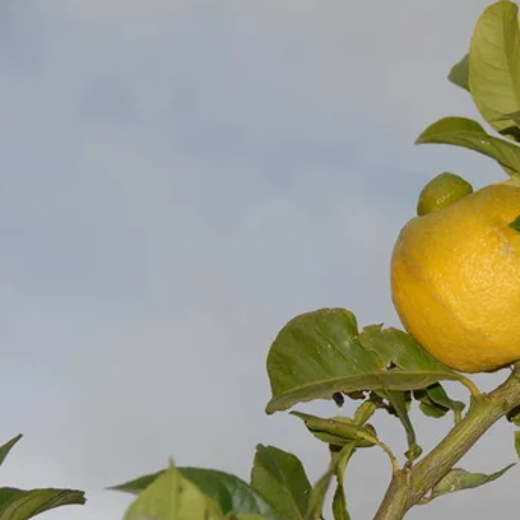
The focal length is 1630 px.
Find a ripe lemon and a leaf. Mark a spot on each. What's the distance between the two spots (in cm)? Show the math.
Ripe lemon: at (482, 282), depth ≈ 62.4 cm
Leaf: at (344, 360), depth ≈ 66.9 cm
Offset in the image plane ≈ 6.4 cm
Depth offset = 66.9 - 62.4 = 4.5 cm
Straight-line distance = √(offset in the image plane² + depth offset²) = √(6.4² + 4.5²) = 7.8 cm
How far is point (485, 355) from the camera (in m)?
0.641
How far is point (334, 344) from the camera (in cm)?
67.0
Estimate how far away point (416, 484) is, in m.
0.655
